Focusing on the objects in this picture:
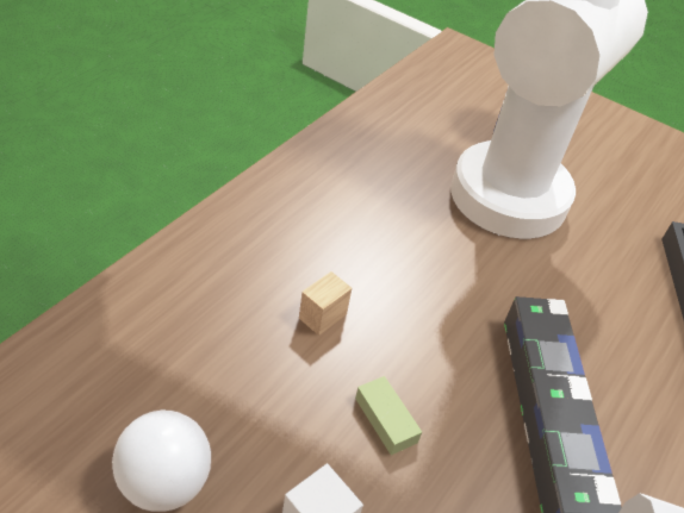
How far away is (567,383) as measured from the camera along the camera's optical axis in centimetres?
59.6

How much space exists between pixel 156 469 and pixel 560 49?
44.6 cm

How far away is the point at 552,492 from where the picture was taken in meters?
0.543

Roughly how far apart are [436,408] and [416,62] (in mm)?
512

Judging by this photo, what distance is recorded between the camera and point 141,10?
86.49 inches

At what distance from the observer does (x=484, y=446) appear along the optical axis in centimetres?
59.2

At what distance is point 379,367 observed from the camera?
2.068 ft

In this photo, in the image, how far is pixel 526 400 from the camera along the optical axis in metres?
0.609

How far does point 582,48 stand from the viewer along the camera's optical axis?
23.63 inches

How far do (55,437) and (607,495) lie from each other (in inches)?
15.69

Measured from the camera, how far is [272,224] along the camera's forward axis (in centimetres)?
72.9

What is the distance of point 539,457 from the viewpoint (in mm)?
572

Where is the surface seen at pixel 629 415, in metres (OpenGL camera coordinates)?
(0.235, -0.130, -0.629)

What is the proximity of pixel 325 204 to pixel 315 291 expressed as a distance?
152 millimetres

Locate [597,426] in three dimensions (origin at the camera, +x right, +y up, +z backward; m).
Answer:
(0.190, -0.127, -0.573)

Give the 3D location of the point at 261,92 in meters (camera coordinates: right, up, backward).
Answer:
(-0.216, 0.441, -1.981)
